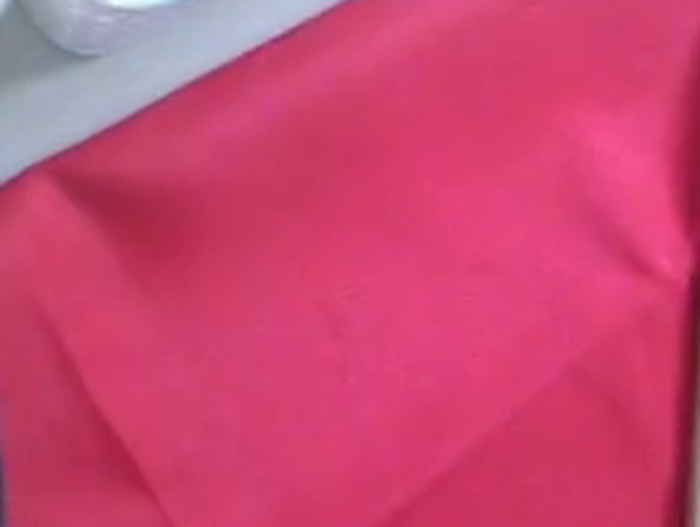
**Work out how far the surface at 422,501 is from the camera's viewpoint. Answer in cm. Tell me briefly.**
It's 39.3 cm away.

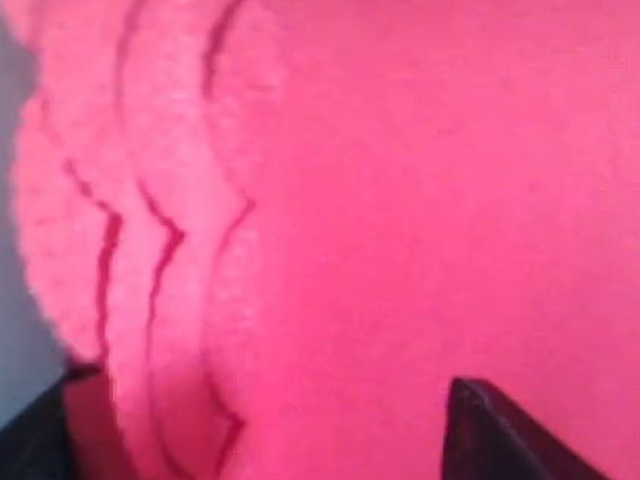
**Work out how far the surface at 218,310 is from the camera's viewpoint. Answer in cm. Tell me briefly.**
It's 12.0 cm away.

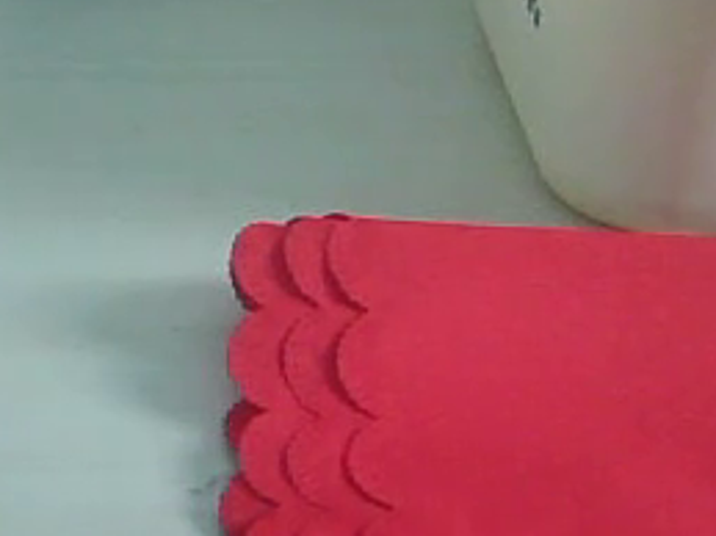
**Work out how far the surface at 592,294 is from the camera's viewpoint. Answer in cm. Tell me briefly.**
It's 43.9 cm away.

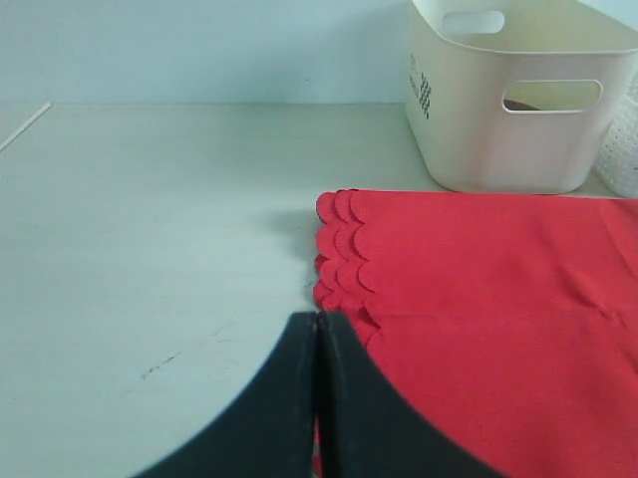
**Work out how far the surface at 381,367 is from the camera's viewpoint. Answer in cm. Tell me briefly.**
It's 30.9 cm away.

